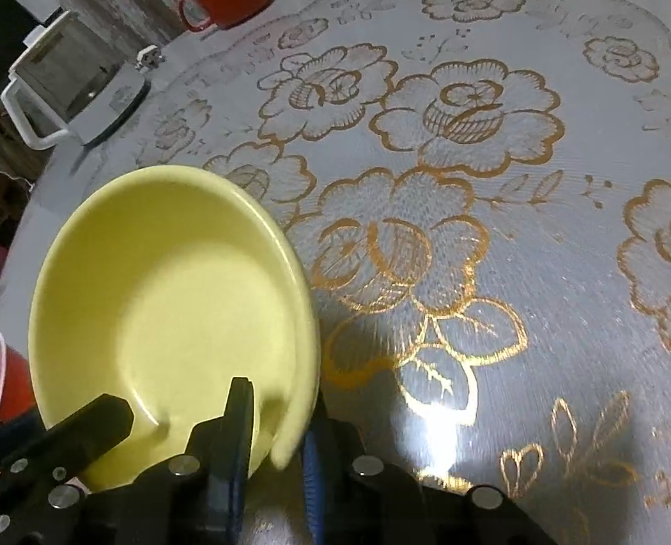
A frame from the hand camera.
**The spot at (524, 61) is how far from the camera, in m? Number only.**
0.208

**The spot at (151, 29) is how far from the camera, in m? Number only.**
1.336

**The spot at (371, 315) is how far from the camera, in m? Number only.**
0.171

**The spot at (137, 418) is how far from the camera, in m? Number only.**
0.140

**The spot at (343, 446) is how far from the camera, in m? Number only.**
0.089

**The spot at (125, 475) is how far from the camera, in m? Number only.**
0.119

